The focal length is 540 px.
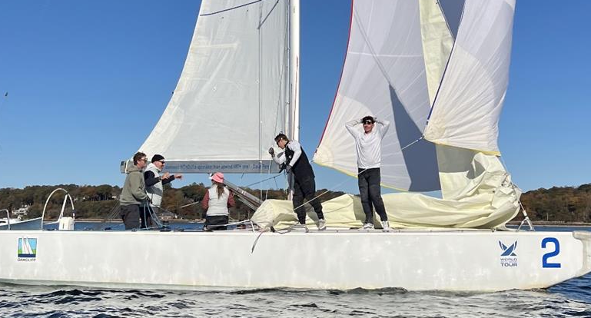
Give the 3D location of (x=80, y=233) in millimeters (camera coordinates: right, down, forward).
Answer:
(-2698, 930, 6751)

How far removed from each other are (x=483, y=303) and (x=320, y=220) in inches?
84.0

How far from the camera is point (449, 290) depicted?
6.08 m

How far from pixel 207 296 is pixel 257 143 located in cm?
321

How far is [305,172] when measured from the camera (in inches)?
276

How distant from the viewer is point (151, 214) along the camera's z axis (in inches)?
296

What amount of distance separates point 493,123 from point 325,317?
12.5 feet

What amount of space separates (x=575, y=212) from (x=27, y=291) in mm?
47694

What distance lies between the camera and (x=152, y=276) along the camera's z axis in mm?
6570

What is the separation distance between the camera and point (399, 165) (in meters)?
8.58

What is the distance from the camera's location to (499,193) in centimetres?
672

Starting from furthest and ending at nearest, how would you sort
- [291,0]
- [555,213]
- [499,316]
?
1. [555,213]
2. [291,0]
3. [499,316]

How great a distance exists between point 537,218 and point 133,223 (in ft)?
136

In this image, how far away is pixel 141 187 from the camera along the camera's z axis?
7224mm

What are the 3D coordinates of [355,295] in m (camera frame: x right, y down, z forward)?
(0.68, 1.55, 6.09)

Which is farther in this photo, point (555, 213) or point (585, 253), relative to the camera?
point (555, 213)

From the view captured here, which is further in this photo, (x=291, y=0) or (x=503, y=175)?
(x=291, y=0)

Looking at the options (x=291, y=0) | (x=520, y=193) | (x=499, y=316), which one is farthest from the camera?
(x=291, y=0)

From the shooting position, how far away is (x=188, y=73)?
9.61 meters

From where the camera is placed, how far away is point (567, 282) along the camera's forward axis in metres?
8.34

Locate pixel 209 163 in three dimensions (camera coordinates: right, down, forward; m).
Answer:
(-1.43, 0.07, 8.96)

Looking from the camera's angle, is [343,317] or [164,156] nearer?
[343,317]

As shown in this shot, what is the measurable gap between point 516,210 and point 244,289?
3443mm
